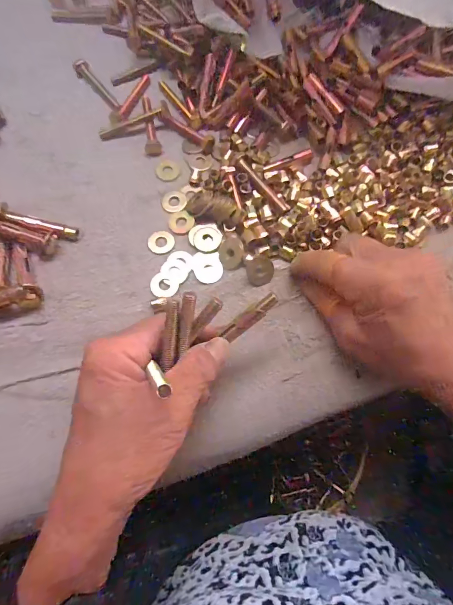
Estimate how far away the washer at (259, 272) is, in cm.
27.1
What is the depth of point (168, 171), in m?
0.306
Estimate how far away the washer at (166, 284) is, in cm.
27.0
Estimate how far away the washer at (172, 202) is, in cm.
29.8
